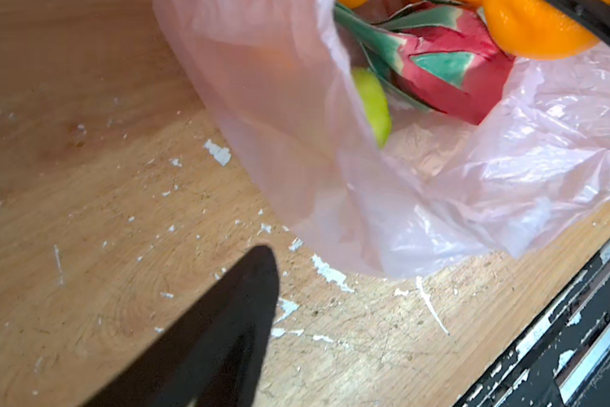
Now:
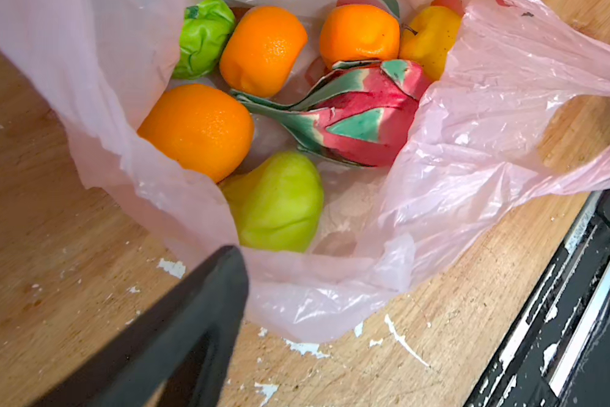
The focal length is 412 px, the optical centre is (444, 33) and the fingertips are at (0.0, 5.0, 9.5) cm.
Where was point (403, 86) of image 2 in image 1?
[493, 38]
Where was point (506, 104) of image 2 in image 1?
out of view
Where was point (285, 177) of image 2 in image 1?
[363, 94]
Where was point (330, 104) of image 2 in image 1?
[418, 34]
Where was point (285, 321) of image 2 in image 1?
[383, 244]
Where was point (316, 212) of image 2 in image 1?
[384, 139]
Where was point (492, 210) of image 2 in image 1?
[587, 195]
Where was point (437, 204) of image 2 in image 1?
[527, 171]
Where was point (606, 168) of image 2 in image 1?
out of view
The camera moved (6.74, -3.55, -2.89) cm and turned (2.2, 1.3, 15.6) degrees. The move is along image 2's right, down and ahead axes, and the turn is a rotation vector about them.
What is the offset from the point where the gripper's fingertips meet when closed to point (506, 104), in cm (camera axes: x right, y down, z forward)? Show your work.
Match in image 1: out of view, so can't triangulate
Estimated depth ≈ 30.4 cm
Right of the camera ≈ 4.6 cm
Down from the camera ≈ 4.9 cm
From the fingertips = (right, down, depth) - fingertips = (4.6, 4.9, 30.4) - (0.0, 5.0, 9.5) = (4.6, -0.1, 20.9) cm
Is that point where the fingertips would close? no
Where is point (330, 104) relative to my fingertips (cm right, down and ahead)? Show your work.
Match in image 1: (418, 34)
Lens distortion: small
With the camera's turn undone = (418, 34) rotated by (-2.2, -1.3, -15.6) degrees = (412, 58)
Disparity in x = 412 - 330 = 82 px
Pixels from centre = 412 - 444 = -32 px
Depth = (focal length · move right - pixels from centre · move ahead) / disparity = (412 · 6.74 - (-32) · (-2.89)) / 82 = (2776.88 - 92.48) / 82 = 2684.4 / 82 = 32.7 cm
Right of the camera ≈ -9.0 cm
Down from the camera ≈ 5.4 cm
From the fingertips = (right, down, depth) - fingertips = (-9.0, 5.4, 32.7) - (0.0, 5.0, 9.5) = (-9.0, 0.4, 23.2) cm
Is that point where the fingertips would close? no
